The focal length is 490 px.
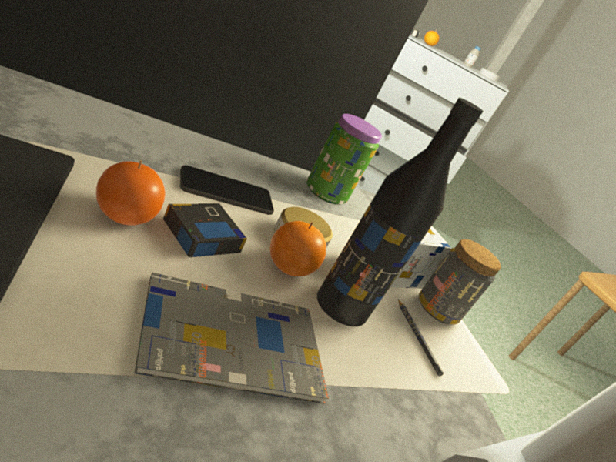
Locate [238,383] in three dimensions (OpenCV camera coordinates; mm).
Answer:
(-66, 144, 467)

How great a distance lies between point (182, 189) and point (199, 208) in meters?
0.082

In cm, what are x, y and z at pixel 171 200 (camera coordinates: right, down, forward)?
(-19.1, -4.2, 68.5)

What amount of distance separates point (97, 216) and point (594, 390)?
7.318 feet

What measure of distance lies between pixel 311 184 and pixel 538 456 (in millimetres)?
637

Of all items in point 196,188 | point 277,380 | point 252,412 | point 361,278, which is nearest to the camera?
point 252,412

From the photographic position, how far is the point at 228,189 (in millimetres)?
763

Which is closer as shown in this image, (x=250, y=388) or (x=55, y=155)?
(x=250, y=388)

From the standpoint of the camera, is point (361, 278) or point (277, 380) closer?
point (277, 380)

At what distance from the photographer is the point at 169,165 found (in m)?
0.762

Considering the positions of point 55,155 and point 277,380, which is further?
point 55,155

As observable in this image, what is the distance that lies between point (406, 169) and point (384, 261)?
10.9 centimetres

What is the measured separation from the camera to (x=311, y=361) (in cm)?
53.4

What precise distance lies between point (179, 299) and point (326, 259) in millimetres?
276

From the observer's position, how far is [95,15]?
0.996 meters

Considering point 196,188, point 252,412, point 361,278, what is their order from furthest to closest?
point 196,188, point 361,278, point 252,412

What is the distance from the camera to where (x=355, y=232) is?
0.599m

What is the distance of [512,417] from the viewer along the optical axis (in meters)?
1.705

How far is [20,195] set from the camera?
54.2 centimetres

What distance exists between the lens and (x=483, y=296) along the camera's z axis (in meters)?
2.374

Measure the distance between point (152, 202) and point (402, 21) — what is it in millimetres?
790

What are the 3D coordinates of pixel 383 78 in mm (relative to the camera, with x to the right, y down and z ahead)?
(181, -363, 1173)

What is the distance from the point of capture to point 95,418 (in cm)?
38.9
